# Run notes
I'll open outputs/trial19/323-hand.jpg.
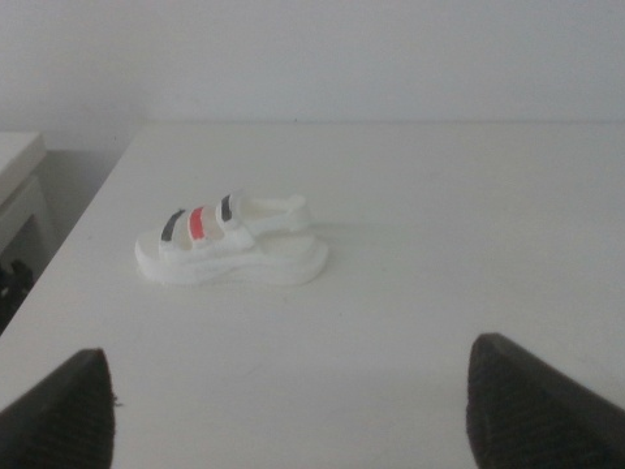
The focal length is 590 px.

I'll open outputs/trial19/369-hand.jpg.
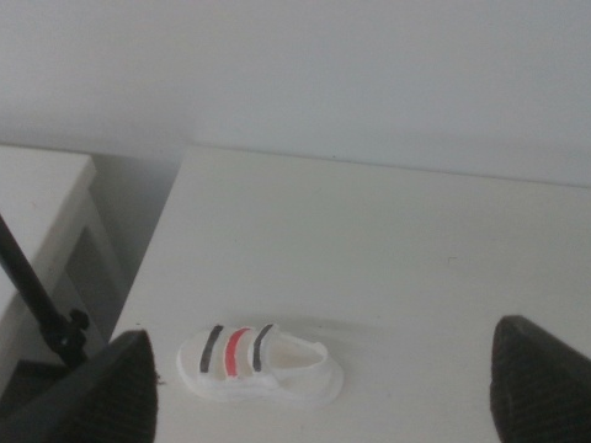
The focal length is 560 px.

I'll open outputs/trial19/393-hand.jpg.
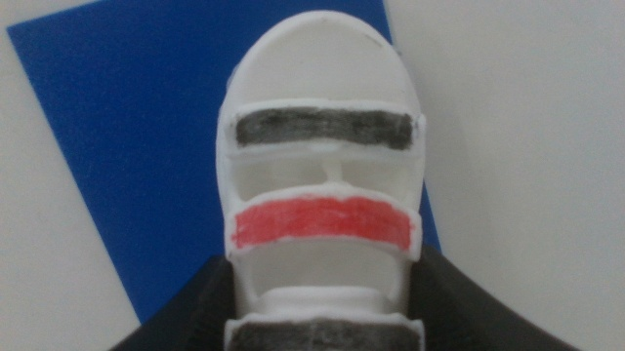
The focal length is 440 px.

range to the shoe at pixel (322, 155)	101 mm
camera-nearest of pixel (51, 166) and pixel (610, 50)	Pixel (51, 166)
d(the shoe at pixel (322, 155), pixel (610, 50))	139 mm
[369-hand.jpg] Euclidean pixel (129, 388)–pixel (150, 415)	15 mm
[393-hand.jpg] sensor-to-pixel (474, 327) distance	80 mm
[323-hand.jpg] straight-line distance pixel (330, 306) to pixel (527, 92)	374 mm
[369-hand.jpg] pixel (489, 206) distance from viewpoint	594 mm
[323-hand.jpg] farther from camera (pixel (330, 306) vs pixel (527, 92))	Pixel (527, 92)
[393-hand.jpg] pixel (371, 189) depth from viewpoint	105 mm
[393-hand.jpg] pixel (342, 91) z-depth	103 mm
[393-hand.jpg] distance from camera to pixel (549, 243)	195 mm
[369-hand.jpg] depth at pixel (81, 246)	684 mm
